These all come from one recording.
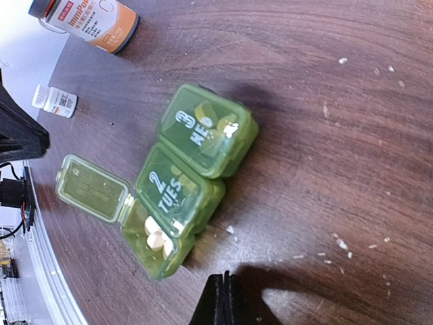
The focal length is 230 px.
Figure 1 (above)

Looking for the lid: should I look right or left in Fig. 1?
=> left
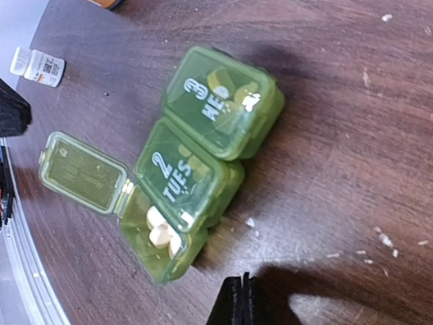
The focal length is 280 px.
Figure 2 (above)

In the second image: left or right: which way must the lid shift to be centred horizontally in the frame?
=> right
